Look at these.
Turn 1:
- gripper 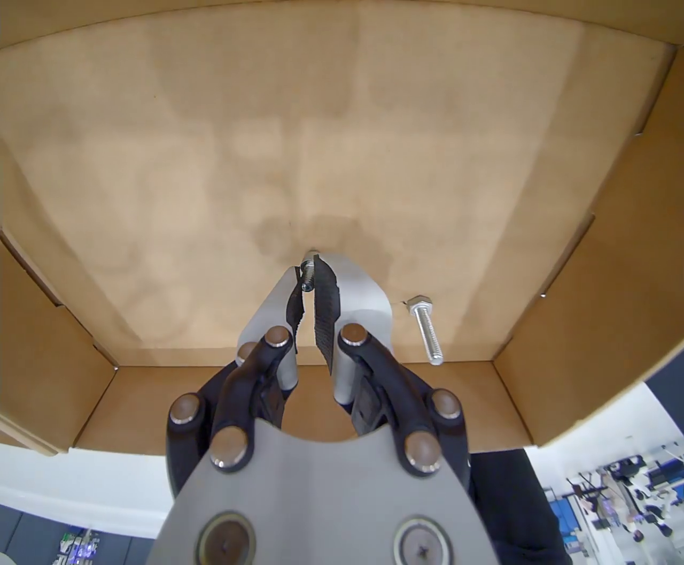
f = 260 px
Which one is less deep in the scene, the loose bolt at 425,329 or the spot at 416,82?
The spot at 416,82.
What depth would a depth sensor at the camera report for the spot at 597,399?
~11.4 cm.
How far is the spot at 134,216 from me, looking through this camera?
~11.8 cm.
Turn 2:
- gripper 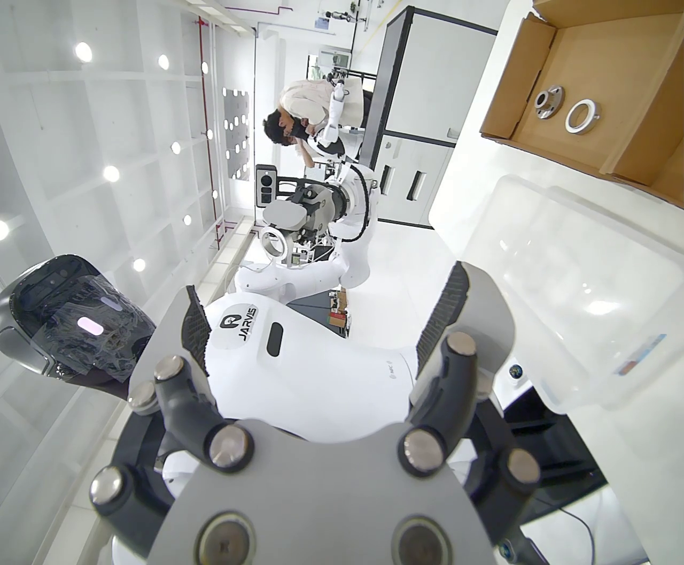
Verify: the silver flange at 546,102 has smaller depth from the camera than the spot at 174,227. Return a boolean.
True
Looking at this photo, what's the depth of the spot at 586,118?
~33.8 cm.
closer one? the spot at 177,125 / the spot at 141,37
The spot at 141,37.
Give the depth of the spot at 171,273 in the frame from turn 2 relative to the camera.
~496.1 cm.
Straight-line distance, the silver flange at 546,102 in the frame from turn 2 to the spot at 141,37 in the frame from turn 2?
~546.4 cm.
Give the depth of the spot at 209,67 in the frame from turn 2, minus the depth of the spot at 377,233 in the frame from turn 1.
495.1 cm.
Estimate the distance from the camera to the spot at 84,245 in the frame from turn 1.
~12.8 cm.
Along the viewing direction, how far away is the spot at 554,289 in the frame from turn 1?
~14.1 cm.
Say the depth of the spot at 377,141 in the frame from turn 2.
~93.8 cm.
